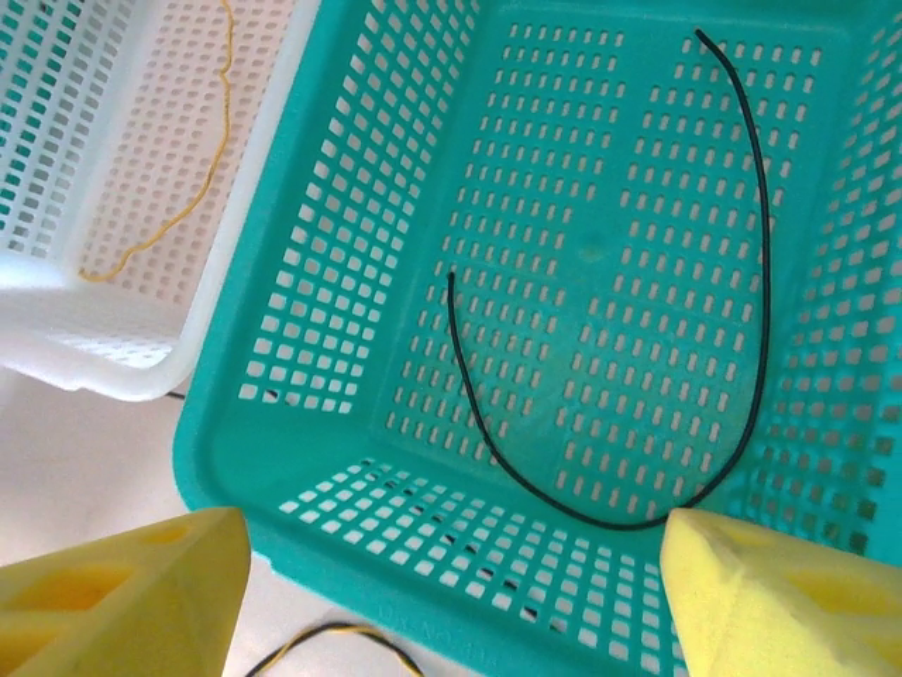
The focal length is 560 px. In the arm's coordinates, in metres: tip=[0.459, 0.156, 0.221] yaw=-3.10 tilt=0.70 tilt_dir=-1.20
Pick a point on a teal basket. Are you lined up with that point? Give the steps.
Teal basket: pixel (550, 151)
Spot straight below the gripper: (557, 476)
Gap right in the picture ~ 0.002 m
Gap up in the picture ~ 0.177 m
Picture right, in the arm's axes = (cos(yaw), sin(yaw)) = (cos(-3.10), sin(-3.10)) = (-0.999, -0.042)
Picture up, in the arm's axes = (-sin(yaw), cos(yaw)) = (0.042, -0.999)
Move = gap right * picture right + gap up * picture up = 0.002 * (-0.999, -0.042) + 0.177 * (0.042, -0.999) = (0.005, -0.177) m
Target = tip + move = (0.459, 0.156) + (0.005, -0.177) = (0.464, -0.021) m
Length of the move = sqrt(0.005**2 + (-0.177)**2) = 0.177 m
Lined up (within 0.02 m)? 0.177 >= 0.02, so no
